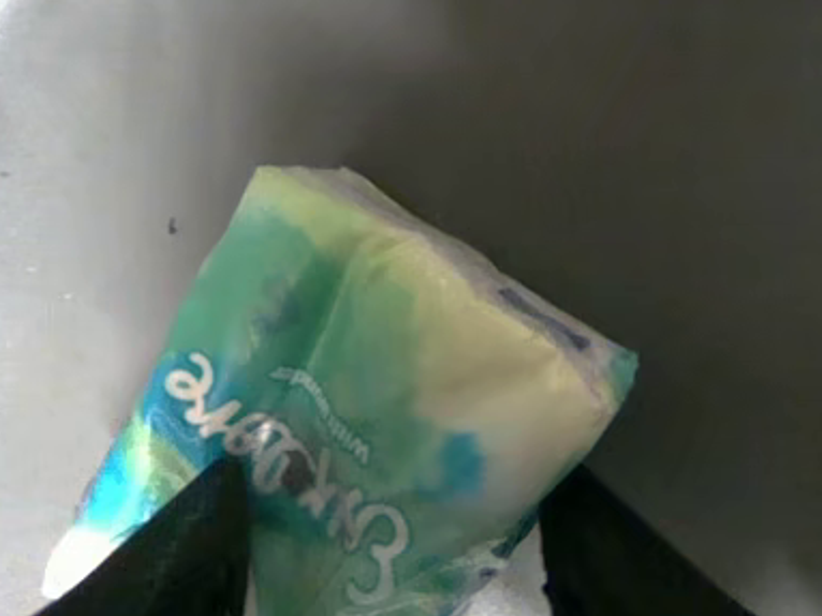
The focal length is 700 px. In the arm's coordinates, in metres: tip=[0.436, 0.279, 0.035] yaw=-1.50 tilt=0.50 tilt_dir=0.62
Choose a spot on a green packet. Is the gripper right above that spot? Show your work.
Green packet: at (385, 383)
Spot straight below the gripper: (381, 501)
Gap right in the picture ≈ 0.006 m
Gap up in the picture ≈ 0.021 m
Picture right, in the arm's axes = (cos(yaw), sin(yaw)) = (cos(-1.50), sin(-1.50)) = (0.071, -0.997)
Picture up, in the arm's axes = (-sin(yaw), cos(yaw)) = (0.997, 0.071)
Move = gap right × picture right + gap up × picture up = 0.006 × (0.071, -0.997) + 0.021 × (0.997, 0.071) = (0.021, -0.004) m
Target = tip + move = (0.436, 0.279) + (0.021, -0.004) = (0.457, 0.275) m
Distance to move = √(0.021² + (-0.004)²) = 0.021 m
Lined up (within 0.02 m)? 0.021 ≥ 0.02, so no
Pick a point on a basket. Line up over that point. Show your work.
Basket: at (20, 123)
Spot straight below the gripper: (381, 501)
Gap right in the picture ≈ -0.066 m
Gap up in the picture ≈ 0.055 m
Picture right, in the arm's axes = (cos(yaw), sin(yaw)) = (cos(-1.50), sin(-1.50)) = (0.071, -0.997)
Picture up, in the arm's axes = (-sin(yaw), cos(yaw)) = (0.997, 0.071)
Move = gap right × picture right + gap up × picture up = -0.066 × (0.071, -0.997) + 0.055 × (0.997, 0.071) = (0.050, 0.070) m
Target = tip + move = (0.436, 0.279) + (0.050, 0.070) = (0.486, 0.349) m
Distance to move = √(0.050² + 0.070²) = 0.086 m
Lined up before moving (within 0.02 m)? 0.086 ≥ 0.02, so no
